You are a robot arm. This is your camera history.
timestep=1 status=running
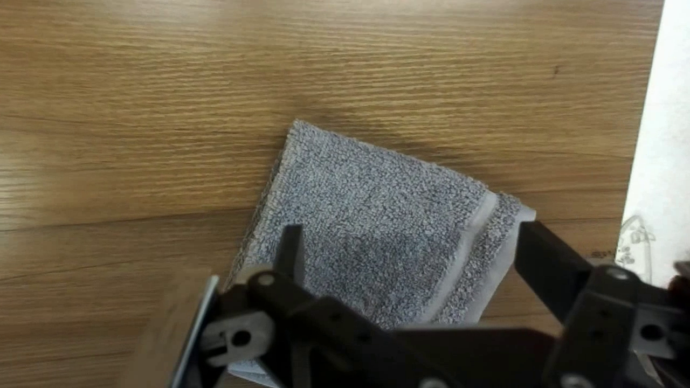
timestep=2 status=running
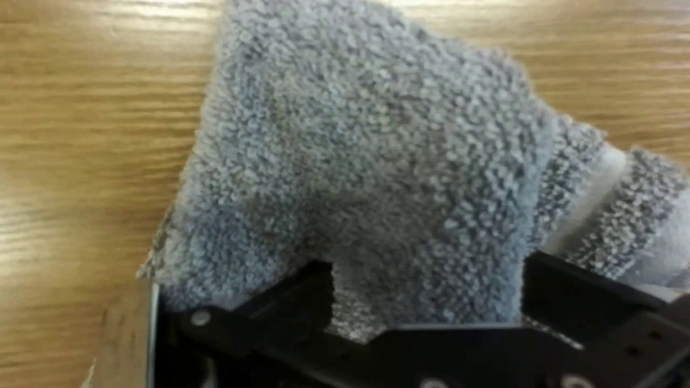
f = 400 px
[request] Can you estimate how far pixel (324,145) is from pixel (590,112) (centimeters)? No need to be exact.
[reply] 10 cm.
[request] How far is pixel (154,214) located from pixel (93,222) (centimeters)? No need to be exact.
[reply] 2 cm.
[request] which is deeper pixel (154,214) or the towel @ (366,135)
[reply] Pixel (154,214).
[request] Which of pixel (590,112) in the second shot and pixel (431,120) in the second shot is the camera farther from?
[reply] Pixel (590,112) in the second shot.
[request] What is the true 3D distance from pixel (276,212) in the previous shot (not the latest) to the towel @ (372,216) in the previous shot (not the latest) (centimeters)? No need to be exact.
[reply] 6 cm.
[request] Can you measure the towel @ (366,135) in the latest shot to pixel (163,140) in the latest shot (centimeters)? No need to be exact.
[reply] 7 cm.
